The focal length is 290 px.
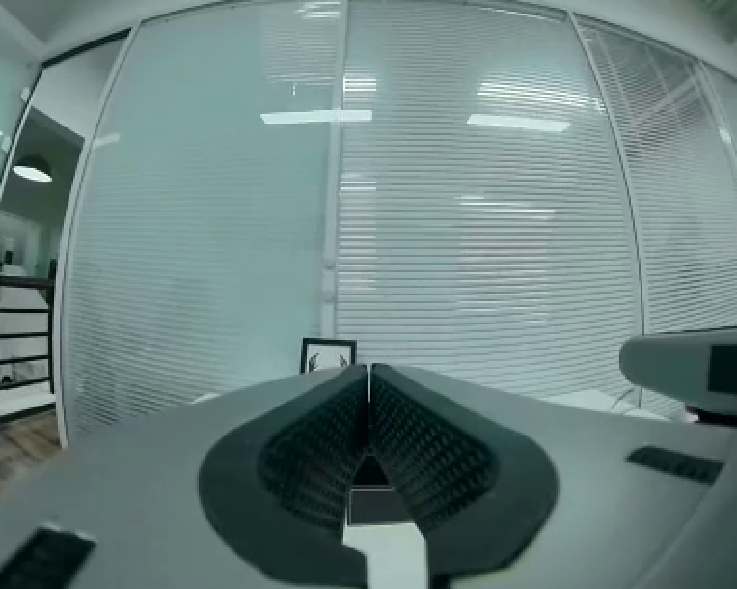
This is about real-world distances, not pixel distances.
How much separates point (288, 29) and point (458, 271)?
45.54 inches

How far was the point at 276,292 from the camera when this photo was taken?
0.872 meters

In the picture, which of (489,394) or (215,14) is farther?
(215,14)

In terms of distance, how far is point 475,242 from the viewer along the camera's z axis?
0.866 metres

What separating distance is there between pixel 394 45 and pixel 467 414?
123.4 cm

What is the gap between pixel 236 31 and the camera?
84.3cm

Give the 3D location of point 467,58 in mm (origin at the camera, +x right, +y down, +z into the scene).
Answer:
(396, -877, 841)

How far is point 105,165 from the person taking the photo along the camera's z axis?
875mm

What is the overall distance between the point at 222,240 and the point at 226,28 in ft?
3.204

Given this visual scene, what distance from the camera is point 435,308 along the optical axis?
873mm

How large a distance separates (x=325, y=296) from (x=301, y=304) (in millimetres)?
77

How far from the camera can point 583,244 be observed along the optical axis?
865 millimetres

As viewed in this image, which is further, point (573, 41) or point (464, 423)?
point (573, 41)

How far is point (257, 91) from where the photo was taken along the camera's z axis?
2.788ft

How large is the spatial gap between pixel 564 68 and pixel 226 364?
1705mm

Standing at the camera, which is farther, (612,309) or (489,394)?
(612,309)

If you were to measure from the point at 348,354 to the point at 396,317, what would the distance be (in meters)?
0.175

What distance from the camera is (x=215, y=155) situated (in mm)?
862

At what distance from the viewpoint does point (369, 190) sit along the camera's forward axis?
860 mm

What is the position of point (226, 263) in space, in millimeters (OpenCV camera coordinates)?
(-451, -84, 872)

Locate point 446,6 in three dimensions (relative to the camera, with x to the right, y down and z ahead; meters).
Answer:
(0.352, -1.198, 0.830)
